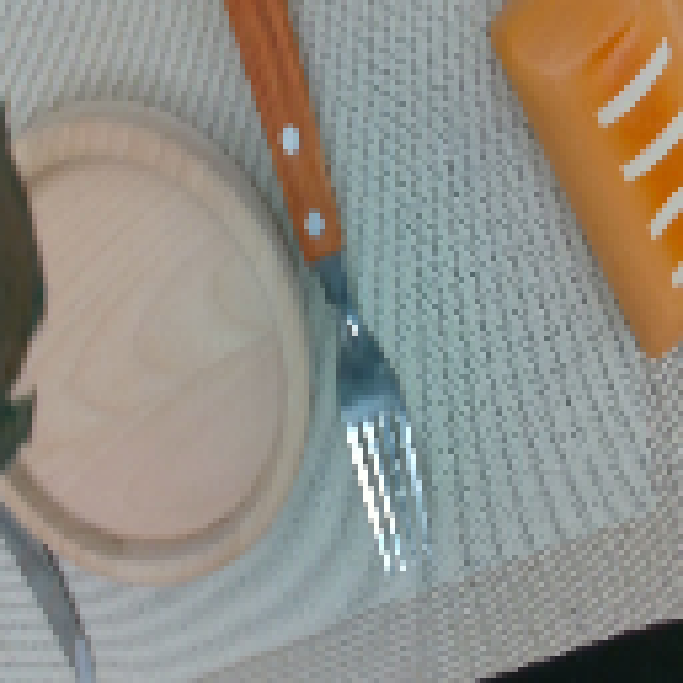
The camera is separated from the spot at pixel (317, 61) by 206 mm.
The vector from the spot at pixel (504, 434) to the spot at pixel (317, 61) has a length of 121 mm.
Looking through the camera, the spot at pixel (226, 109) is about 215 mm away.
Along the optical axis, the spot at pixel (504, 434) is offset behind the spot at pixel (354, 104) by 33 mm.
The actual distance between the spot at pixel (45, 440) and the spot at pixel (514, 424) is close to 175 mm.
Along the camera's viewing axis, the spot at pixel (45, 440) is 245 mm out.
